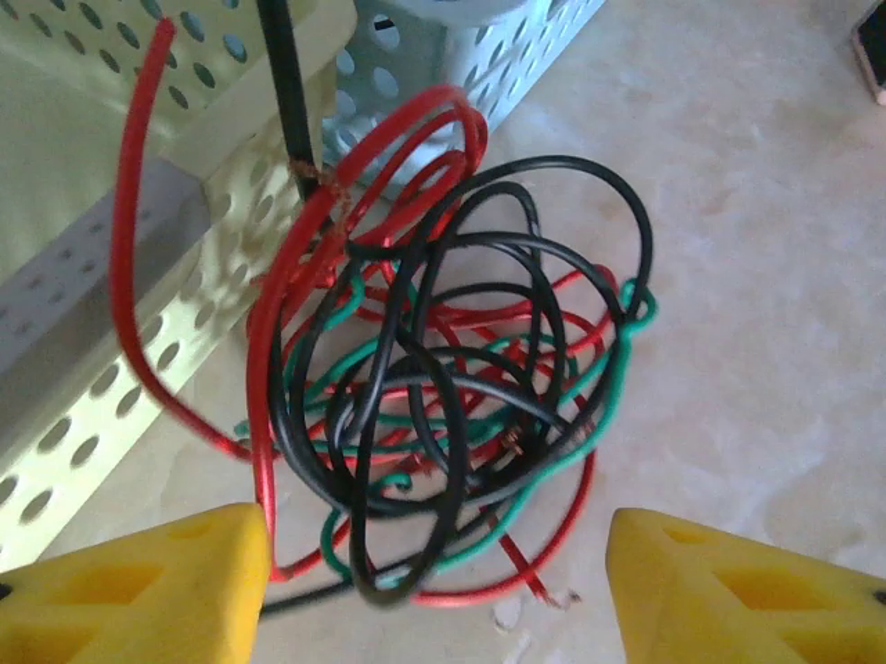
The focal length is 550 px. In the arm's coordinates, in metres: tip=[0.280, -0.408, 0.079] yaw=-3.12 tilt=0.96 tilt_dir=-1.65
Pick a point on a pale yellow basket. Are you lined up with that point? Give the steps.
Pale yellow basket: at (72, 54)
Going straight down, the gripper lands at: (405, 570)
Error right in the picture: about -0.125 m
Error up in the picture: about 0.164 m
Picture right, in the arm's axes = (cos(yaw), sin(yaw)) = (cos(-3.12), sin(-3.12)) = (-1.000, -0.022)
Picture up, in the arm's axes = (-sin(yaw), cos(yaw)) = (0.022, -1.000)
Move = error right * picture right + error up * picture up = -0.125 * (-1.000, -0.022) + 0.164 * (0.022, -1.000) = (0.129, -0.161) m
Target = tip + move = (0.280, -0.408) + (0.129, -0.161) = (0.409, -0.569) m
Length of the move = sqrt(0.129^2 + (-0.161)^2) = 0.206 m
Lined up (within 0.02 m)? 0.206 >= 0.02, so no
